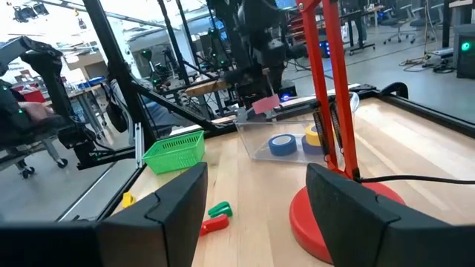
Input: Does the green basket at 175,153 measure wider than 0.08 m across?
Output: yes
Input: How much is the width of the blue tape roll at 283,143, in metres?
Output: 0.059
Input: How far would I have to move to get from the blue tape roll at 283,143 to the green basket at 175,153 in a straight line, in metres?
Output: 0.270
